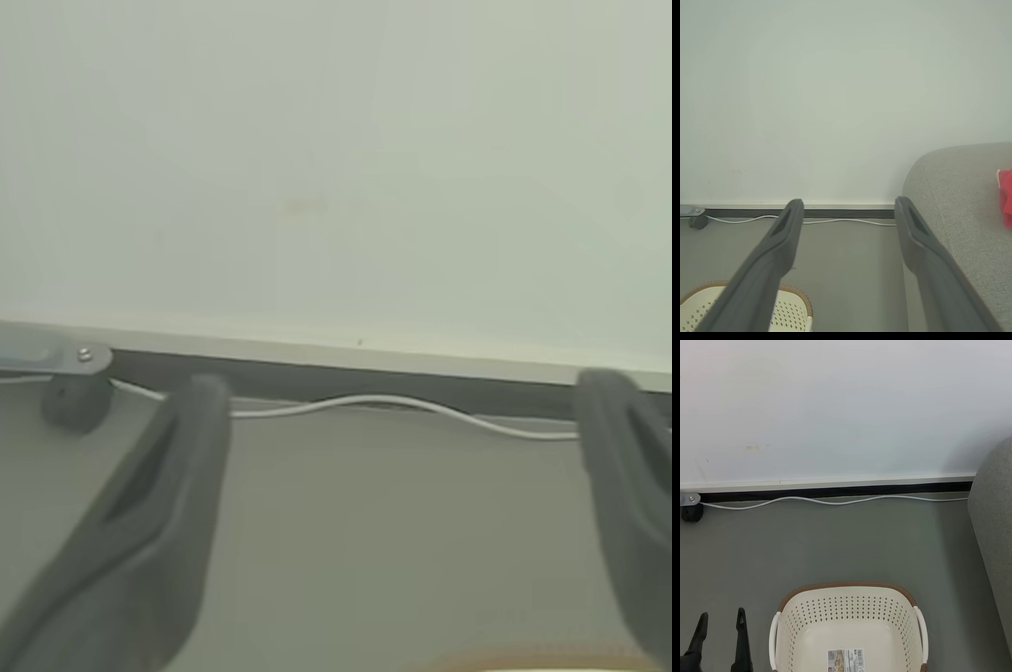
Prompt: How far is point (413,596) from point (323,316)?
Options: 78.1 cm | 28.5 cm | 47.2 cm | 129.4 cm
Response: 28.5 cm

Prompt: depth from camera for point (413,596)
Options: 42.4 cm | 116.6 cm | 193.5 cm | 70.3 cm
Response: 70.3 cm

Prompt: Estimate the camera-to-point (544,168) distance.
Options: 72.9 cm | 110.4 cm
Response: 72.9 cm

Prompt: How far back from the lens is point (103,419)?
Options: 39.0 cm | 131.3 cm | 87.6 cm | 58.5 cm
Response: 87.6 cm

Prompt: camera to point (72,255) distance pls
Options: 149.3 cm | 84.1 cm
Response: 84.1 cm

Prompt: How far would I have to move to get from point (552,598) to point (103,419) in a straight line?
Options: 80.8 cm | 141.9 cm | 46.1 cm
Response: 46.1 cm

